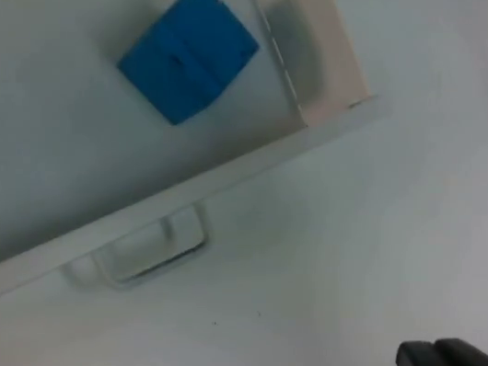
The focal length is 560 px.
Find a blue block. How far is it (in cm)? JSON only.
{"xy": [189, 58], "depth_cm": 30.5}
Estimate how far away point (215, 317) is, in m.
0.340
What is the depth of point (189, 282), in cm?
33.8
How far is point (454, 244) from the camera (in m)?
0.432
